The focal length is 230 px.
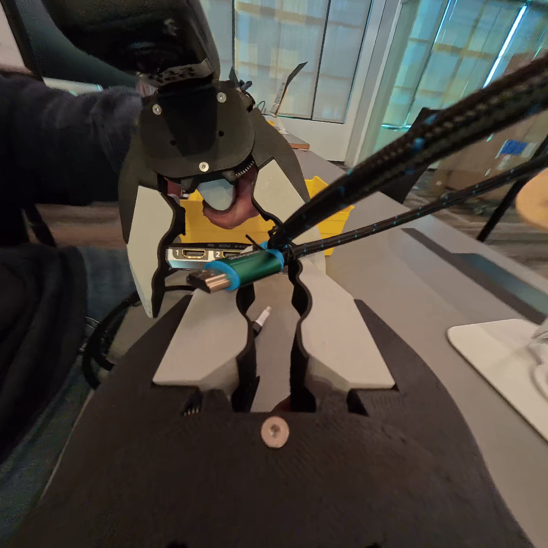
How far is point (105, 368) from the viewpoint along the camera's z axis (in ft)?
0.741

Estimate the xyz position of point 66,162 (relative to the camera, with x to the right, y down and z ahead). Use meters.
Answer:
(-0.240, -0.129, 0.266)

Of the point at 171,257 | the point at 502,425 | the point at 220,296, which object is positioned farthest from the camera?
the point at 502,425

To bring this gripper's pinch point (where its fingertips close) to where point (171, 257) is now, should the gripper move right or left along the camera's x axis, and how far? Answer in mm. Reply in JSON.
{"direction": "left", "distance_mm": 68}

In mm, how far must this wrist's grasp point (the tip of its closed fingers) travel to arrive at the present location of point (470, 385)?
275

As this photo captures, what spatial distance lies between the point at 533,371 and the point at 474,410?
112mm

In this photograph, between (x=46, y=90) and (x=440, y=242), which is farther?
(x=440, y=242)

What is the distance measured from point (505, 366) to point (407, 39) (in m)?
5.684

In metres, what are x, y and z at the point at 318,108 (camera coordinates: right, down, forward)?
(0.880, -3.273, 4.557)

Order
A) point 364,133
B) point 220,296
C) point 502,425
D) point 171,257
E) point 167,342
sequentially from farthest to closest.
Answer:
point 364,133
point 502,425
point 171,257
point 220,296
point 167,342

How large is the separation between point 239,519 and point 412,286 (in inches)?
17.07

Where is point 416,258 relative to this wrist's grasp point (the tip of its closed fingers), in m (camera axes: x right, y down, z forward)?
(0.298, -0.017, 0.329)

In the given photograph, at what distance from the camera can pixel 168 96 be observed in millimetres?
142

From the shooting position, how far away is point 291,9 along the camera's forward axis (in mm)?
3682

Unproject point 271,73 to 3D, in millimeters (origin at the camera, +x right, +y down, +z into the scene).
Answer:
(-38, -3576, 4107)

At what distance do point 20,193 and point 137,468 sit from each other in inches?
16.05

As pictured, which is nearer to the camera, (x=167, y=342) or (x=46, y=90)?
(x=167, y=342)

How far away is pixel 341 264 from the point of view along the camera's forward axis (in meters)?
0.433

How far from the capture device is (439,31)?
3989 millimetres

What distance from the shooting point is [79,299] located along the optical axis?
28.9 cm

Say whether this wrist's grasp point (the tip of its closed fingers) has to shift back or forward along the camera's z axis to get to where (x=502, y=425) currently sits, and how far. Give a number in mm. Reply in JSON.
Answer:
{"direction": "forward", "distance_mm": 69}

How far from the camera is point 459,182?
3.247 metres

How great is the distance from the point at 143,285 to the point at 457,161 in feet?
14.679

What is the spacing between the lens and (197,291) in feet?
0.316

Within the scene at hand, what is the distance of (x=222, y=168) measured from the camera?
0.486ft

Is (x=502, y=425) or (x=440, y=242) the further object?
(x=440, y=242)

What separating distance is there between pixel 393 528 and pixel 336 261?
420mm
